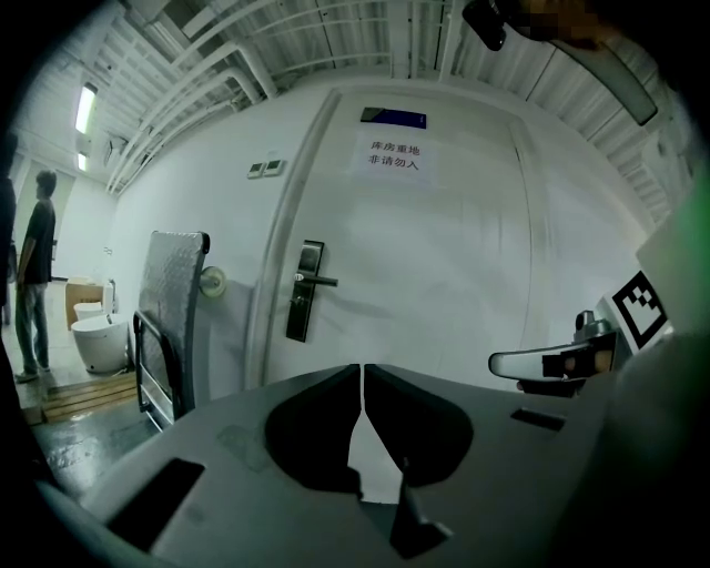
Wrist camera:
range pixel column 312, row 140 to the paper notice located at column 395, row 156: 0.36 m.
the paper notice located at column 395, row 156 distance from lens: 0.51 m.
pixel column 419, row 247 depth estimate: 0.48 m.
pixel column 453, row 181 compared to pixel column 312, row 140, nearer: Pixel column 453, row 181.
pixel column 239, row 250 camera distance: 0.60 m.
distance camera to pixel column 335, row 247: 0.51 m.
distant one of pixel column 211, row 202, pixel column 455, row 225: Pixel column 211, row 202.
